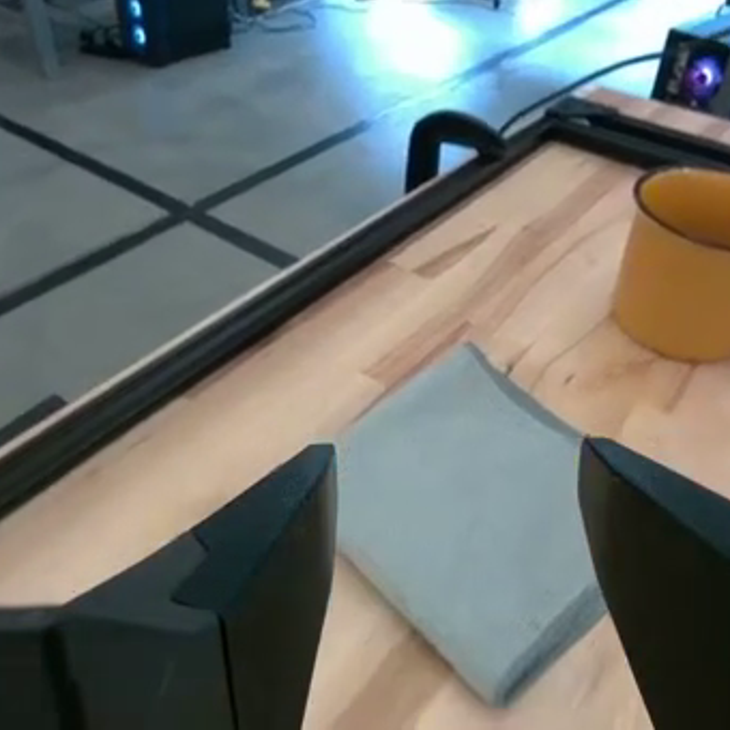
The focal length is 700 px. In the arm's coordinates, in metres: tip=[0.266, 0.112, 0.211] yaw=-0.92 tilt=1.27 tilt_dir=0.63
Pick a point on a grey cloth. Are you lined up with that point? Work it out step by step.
Grey cloth: pixel (458, 516)
Going straight down, the gripper lands: below the image
Error right in the image ≈ 0.037 m
Error up in the image ≈ 0.156 m
Image right, in the arm's axes = (cos(yaw), sin(yaw)) = (cos(-0.92), sin(-0.92)) = (0.606, -0.796)
Image up, in the arm's axes = (-sin(yaw), cos(yaw)) = (0.796, 0.606)
Move = error right × image right + error up × image up = 0.037 × (0.606, -0.796) + 0.156 × (0.796, 0.606) = (0.147, 0.065) m
New position = tip + move = (0.266, 0.112) + (0.147, 0.065) = (0.413, 0.177) m
Distance to move = √(0.147² + 0.065²) = 0.161 m
Lined up (within 0.02 m)? 0.161 ≥ 0.02, so no
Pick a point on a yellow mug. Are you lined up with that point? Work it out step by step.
Yellow mug: pixel (696, 310)
Going straight down, the gripper lands: below the image
Error right in the image ≈ 0.197 m
Error up in the image ≈ 0.299 m
Image right, in the arm's axes = (cos(yaw), sin(yaw)) = (cos(-0.92), sin(-0.92)) = (0.606, -0.796)
Image up, in the arm's axes = (-sin(yaw), cos(yaw)) = (0.796, 0.606)
Move = error right × image right + error up × image up = 0.197 × (0.606, -0.796) + 0.299 × (0.796, 0.606) = (0.357, 0.024) m
New position = tip + move = (0.266, 0.112) + (0.357, 0.024) = (0.623, 0.136) m
Distance to move = √(0.357² + 0.024²) = 0.358 m
Lined up (within 0.02 m)? 0.358 ≥ 0.02, so no
